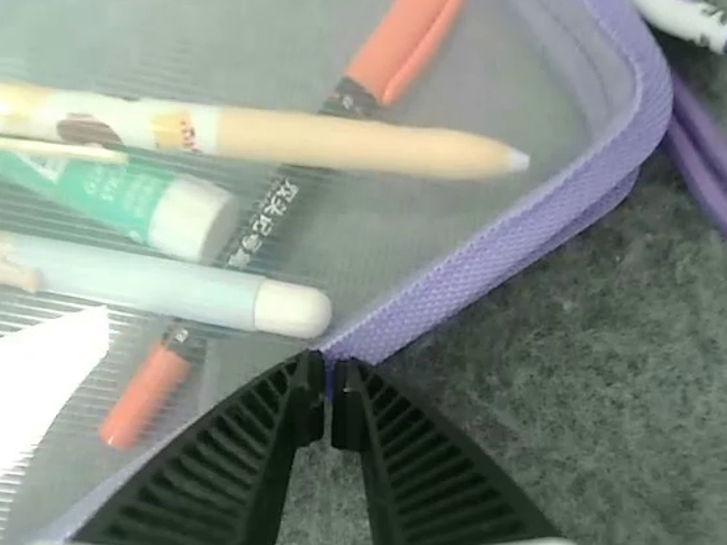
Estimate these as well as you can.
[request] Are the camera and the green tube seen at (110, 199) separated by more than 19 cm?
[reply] Nope
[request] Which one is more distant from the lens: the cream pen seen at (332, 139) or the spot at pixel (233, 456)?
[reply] The cream pen seen at (332, 139)
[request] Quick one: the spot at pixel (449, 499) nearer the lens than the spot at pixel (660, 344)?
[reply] Yep
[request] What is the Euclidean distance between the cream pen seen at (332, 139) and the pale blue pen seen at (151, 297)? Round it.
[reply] Approximately 5 cm
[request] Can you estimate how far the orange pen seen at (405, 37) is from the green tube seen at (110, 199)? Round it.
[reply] Approximately 8 cm
